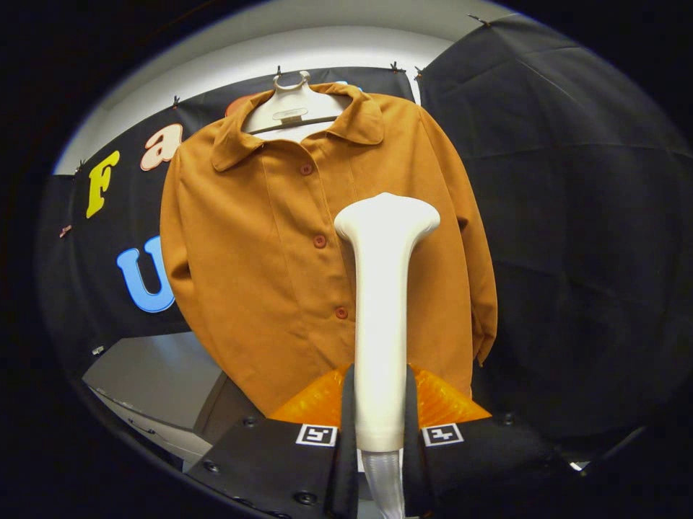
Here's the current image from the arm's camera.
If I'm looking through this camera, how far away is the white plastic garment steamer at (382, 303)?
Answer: 5.1 in
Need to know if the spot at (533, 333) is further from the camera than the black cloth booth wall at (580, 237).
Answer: yes
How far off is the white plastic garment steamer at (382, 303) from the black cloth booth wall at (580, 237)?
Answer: 21.9 in
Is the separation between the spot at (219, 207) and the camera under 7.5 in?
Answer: no
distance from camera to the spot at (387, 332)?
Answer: 4.7 in
